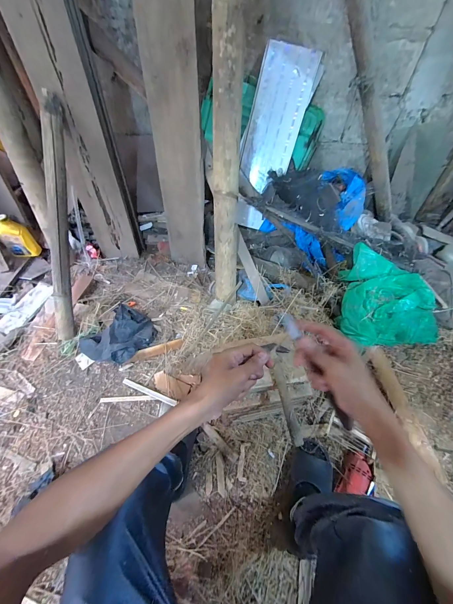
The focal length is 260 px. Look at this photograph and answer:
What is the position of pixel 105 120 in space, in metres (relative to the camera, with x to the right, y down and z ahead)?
(-0.435, -0.651, 0.919)

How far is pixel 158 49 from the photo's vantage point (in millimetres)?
736

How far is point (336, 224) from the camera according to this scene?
1.019 m

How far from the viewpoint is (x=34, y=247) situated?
1.183 metres

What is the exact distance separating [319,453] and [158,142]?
1.128m

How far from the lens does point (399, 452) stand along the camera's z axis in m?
0.283

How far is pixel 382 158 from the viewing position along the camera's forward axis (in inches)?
43.27

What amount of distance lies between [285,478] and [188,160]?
1055mm

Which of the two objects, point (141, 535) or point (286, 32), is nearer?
point (141, 535)

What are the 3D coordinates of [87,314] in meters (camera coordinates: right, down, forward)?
(-0.536, 0.046, 0.988)

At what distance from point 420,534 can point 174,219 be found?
3.633 feet

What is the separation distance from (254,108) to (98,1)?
66.1 cm

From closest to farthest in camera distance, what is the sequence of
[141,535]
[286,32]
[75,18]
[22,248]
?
[141,535]
[75,18]
[286,32]
[22,248]

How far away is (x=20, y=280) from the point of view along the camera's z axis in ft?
3.744

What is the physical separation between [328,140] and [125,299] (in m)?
1.199

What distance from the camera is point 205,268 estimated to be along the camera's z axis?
4.005 ft

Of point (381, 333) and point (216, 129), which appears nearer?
point (216, 129)

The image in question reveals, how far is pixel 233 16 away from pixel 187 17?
0.495 ft

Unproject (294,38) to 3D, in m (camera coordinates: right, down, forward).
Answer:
(0.250, -0.976, 0.950)

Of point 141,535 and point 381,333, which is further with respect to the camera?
point 381,333

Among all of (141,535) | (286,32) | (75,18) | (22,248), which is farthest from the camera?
(22,248)

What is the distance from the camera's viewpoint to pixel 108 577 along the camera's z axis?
0.995ft

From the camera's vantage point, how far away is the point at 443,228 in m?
1.347
